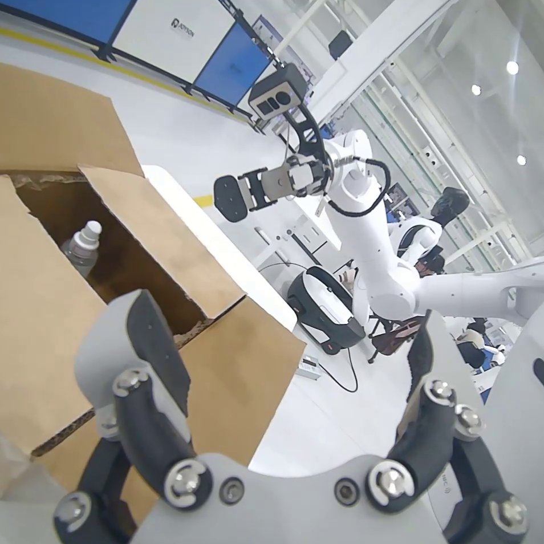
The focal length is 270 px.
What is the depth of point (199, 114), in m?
3.341
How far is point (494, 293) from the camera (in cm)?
47.8
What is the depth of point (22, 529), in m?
0.223
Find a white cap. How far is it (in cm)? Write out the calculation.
Pixel: (83, 244)
Edges: (80, 246), (101, 225)
Apparent size = √((101 − 80)² + (246 − 225)²) = 30 px
True size ≈ 3.5 cm
Depth = focal length × true size ÷ apparent size = 270 × 3.5 ÷ 30 = 31.5 cm
